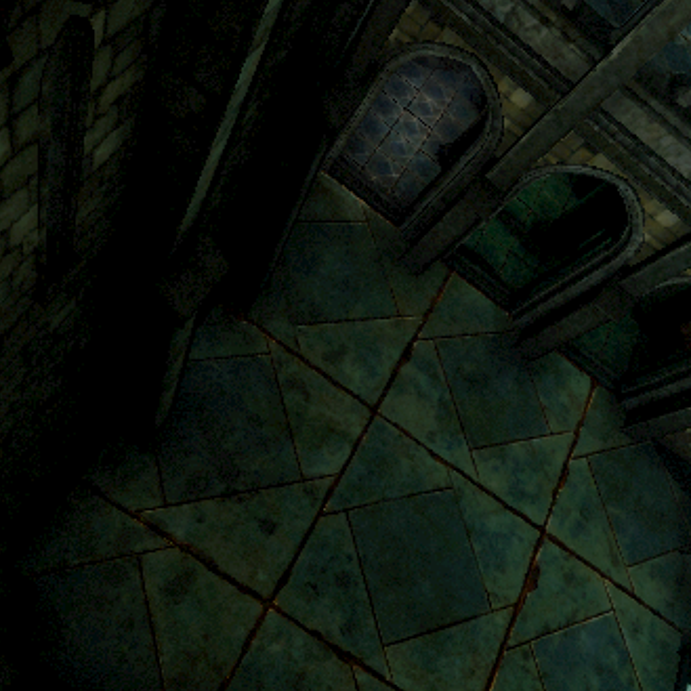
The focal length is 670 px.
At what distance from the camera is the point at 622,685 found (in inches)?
515

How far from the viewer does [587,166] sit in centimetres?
1130

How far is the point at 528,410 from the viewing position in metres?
14.5

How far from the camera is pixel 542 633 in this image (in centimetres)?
1278

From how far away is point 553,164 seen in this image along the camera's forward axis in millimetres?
11582

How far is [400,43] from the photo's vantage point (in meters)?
11.2

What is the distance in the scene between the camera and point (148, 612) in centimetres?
1020

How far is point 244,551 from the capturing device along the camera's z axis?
11.1 meters

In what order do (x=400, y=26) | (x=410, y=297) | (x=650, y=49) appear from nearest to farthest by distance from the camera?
(x=650, y=49) → (x=400, y=26) → (x=410, y=297)

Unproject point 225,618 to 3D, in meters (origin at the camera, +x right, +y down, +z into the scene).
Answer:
(-1.89, 4.33, 10.61)

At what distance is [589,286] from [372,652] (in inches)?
312

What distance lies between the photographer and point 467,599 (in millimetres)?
12391

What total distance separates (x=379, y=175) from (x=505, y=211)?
11.4 feet

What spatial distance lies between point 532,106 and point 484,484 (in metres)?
7.10

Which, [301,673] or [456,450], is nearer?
[301,673]

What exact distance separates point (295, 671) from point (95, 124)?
31.0 ft

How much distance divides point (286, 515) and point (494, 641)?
15.0 ft

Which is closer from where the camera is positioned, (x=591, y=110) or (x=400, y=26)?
(x=591, y=110)

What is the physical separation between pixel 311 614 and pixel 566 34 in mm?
9813

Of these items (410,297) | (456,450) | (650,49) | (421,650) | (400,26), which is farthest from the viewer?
(410,297)

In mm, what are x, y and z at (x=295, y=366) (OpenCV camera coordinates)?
(-948, 403, 12641)

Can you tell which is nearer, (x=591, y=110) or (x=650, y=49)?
(x=650, y=49)

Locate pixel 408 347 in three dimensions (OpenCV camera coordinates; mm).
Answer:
(1297, 52, 13839)
